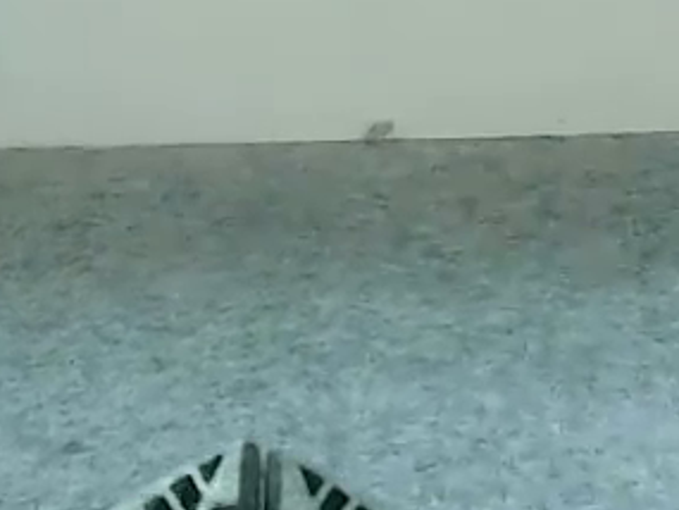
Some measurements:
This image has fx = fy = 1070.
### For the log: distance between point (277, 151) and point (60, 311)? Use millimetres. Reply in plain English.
The vector from point (277, 151) to point (60, 311) has a length of 127 millimetres.

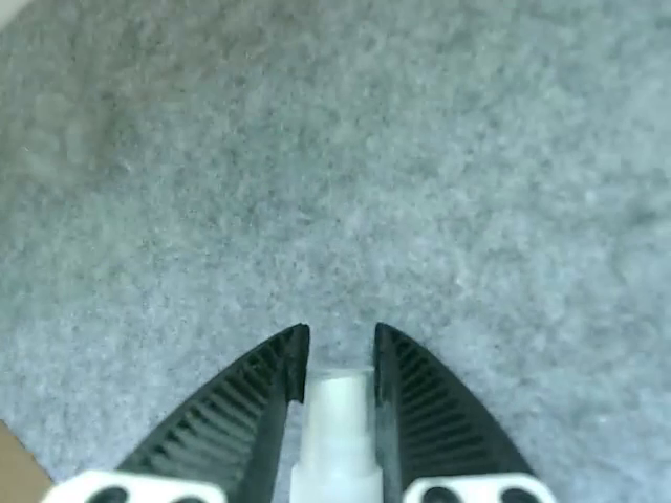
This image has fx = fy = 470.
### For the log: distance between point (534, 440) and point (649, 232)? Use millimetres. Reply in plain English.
The vector from point (534, 440) to point (649, 232) has a length of 50 millimetres.

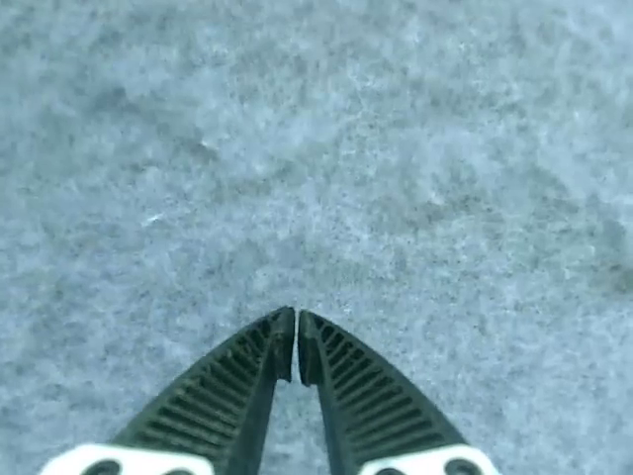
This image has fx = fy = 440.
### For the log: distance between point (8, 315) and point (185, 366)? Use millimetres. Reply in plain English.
The vector from point (8, 315) to point (185, 366) has a length of 57 millimetres.

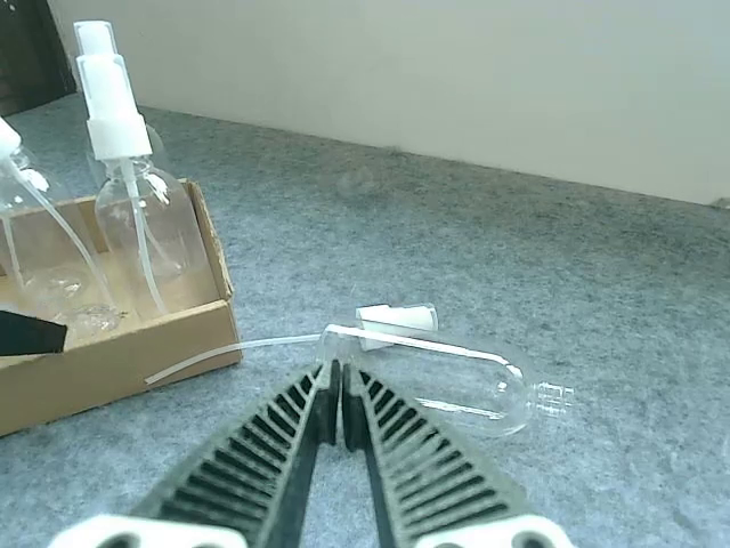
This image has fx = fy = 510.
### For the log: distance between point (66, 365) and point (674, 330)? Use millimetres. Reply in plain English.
The vector from point (66, 365) to point (674, 330) has a length of 300 millimetres.

